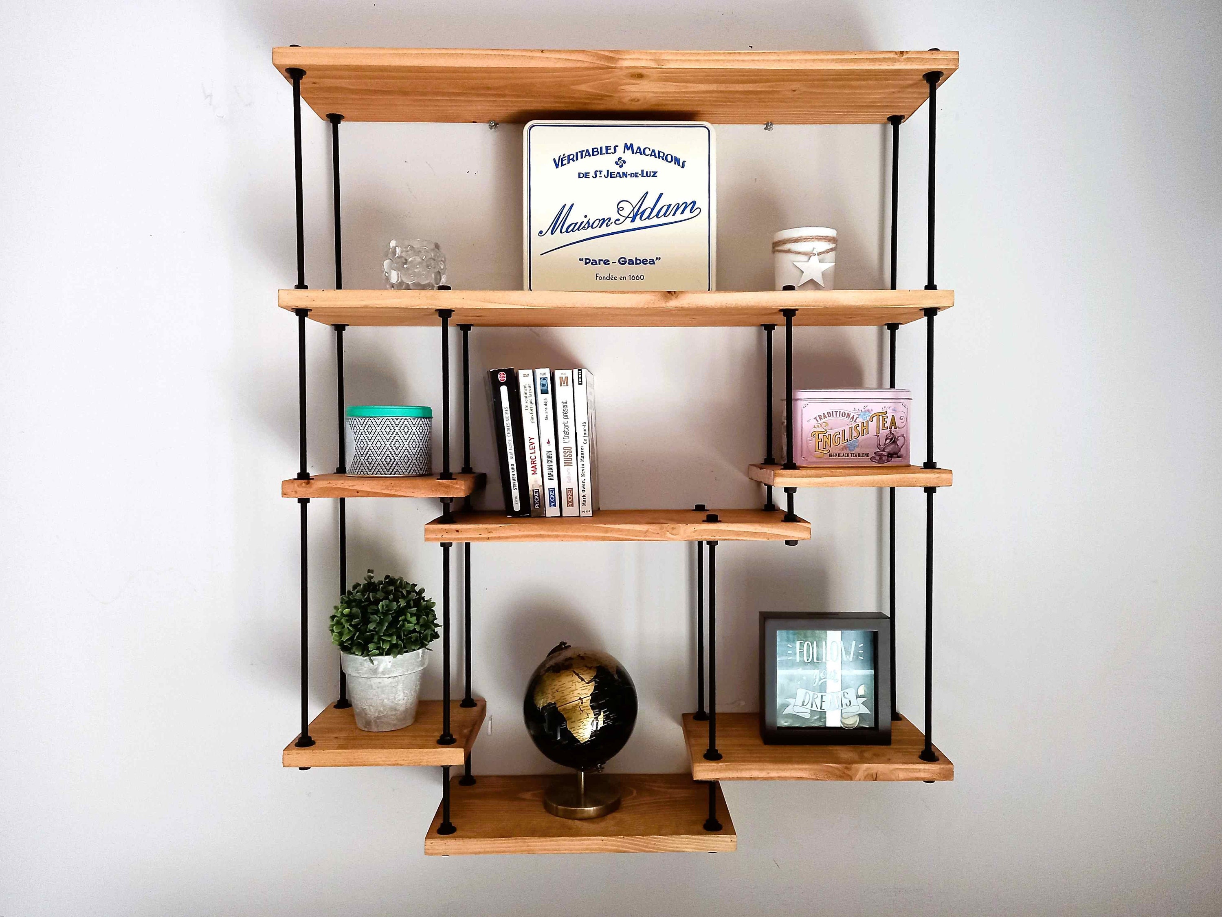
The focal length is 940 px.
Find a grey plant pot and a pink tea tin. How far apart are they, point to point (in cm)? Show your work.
Grey plant pot: pixel (384, 688), depth ≈ 112.4 cm
Pink tea tin: pixel (849, 426), depth ≈ 113.1 cm
Offset across the image ≈ 64.0 cm
Depth offset = 113.1 - 112.4 = 0.7 cm
Total distance = √(offset across the image² + depth offset²) = √(64.0² + 0.7²) = 64.0 cm
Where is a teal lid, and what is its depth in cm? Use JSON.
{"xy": [389, 411], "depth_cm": 112.0}
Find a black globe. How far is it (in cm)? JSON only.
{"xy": [579, 707], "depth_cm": 110.5}
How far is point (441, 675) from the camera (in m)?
1.26
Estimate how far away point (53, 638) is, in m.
1.25
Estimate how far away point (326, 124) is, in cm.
124.1
